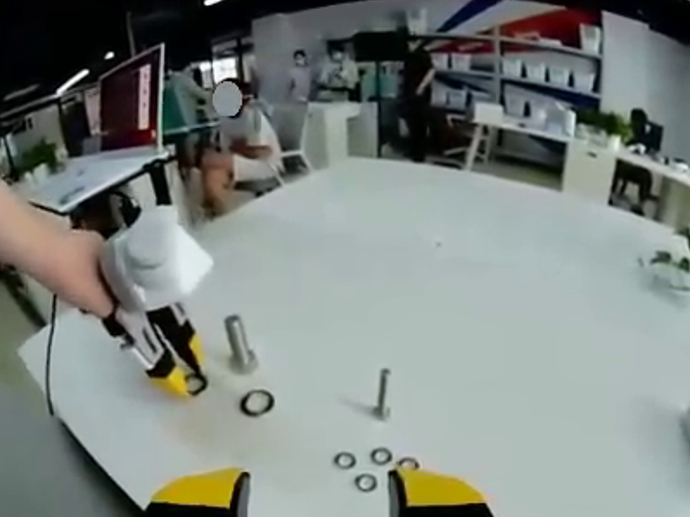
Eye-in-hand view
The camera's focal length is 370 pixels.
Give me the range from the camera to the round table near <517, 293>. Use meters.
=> The depth is 0.505 m.
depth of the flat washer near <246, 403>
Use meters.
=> Depth: 0.334 m.
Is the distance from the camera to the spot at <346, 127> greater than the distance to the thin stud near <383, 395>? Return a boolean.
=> true
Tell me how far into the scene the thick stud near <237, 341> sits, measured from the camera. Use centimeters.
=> Depth: 35.8 cm.
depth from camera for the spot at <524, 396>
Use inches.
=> Its depth is about 13.1 in.
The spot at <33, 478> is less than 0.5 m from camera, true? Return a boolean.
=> true
